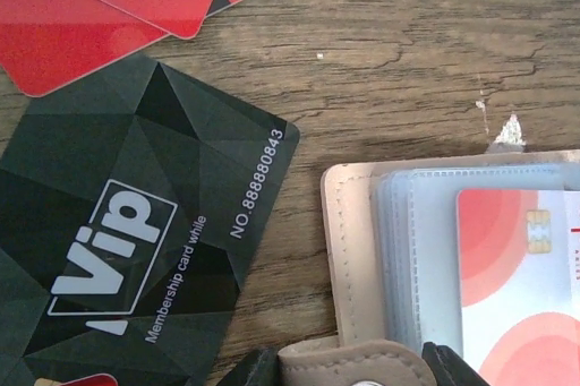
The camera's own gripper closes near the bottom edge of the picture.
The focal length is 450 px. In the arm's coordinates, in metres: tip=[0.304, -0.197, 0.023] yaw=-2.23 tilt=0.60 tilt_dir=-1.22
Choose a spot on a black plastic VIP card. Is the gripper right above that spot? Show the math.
Black plastic VIP card: pixel (134, 186)
Going straight down, the gripper lands at: (351, 373)
Offset right in the picture ≈ -0.045 m
Offset up in the picture ≈ 0.041 m
Picture right, in the arm's axes = (cos(yaw), sin(yaw)) = (cos(-2.23), sin(-2.23)) = (-0.612, -0.790)
Picture up, in the arm's axes = (-sin(yaw), cos(yaw)) = (0.790, -0.612)
Move = offset right * picture right + offset up * picture up = -0.045 * (-0.612, -0.790) + 0.041 * (0.790, -0.612) = (0.060, 0.010) m
Target = tip + move = (0.304, -0.197) + (0.060, 0.010) = (0.364, -0.187) m
Length of the move = sqrt(0.060^2 + 0.010^2) = 0.061 m
Lined up (within 0.02 m)? 0.061 >= 0.02, so no
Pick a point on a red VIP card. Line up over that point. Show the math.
Red VIP card: pixel (51, 35)
Going straight down, the gripper lands at: (351, 373)
Offset right in the picture ≈ -0.061 m
Offset up in the picture ≈ 0.072 m
Picture right, in the arm's axes = (cos(yaw), sin(yaw)) = (cos(-2.23), sin(-2.23)) = (-0.612, -0.790)
Picture up, in the arm's axes = (-sin(yaw), cos(yaw)) = (0.790, -0.612)
Move = offset right * picture right + offset up * picture up = -0.061 * (-0.612, -0.790) + 0.072 * (0.790, -0.612) = (0.094, 0.004) m
Target = tip + move = (0.304, -0.197) + (0.094, 0.004) = (0.398, -0.193) m
Length of the move = sqrt(0.094^2 + 0.004^2) = 0.094 m
Already lined up (within 0.02 m)? 0.094 >= 0.02, so no
